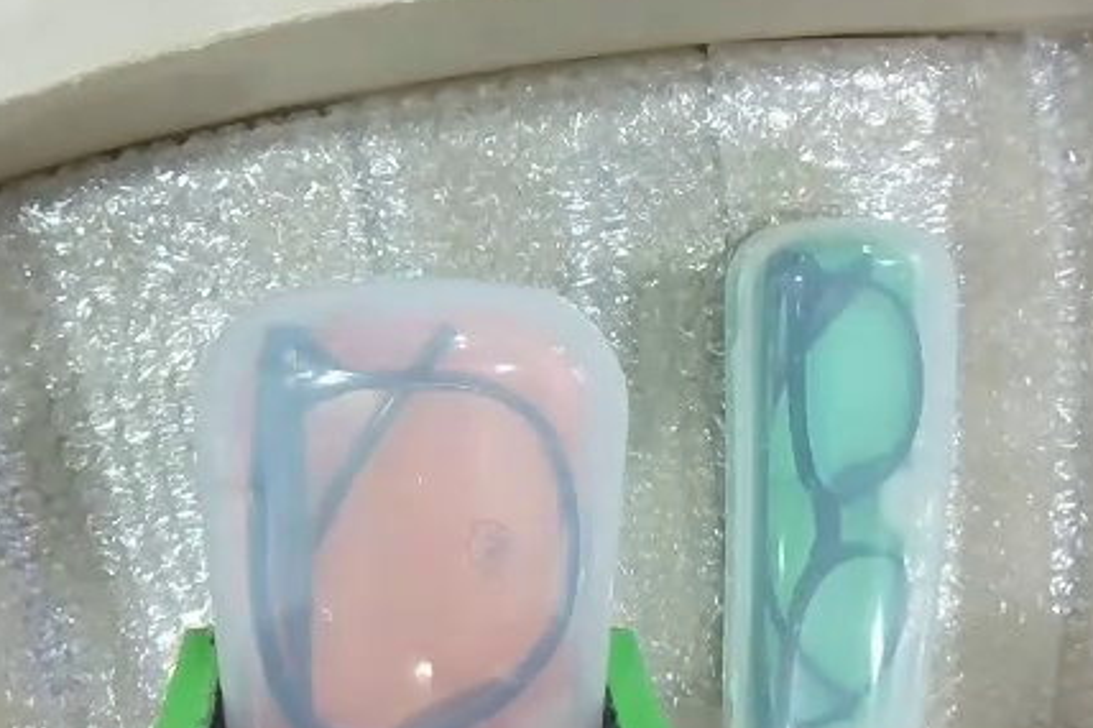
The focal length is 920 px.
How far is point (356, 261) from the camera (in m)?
0.23
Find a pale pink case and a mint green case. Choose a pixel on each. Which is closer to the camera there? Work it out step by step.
Pale pink case: at (412, 560), depth ≈ 12.7 cm
Mint green case: at (838, 499), depth ≈ 22.8 cm
Depths: 12.7 < 22.8
Answer: pale pink case
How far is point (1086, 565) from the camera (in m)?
0.26
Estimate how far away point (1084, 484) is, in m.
0.26
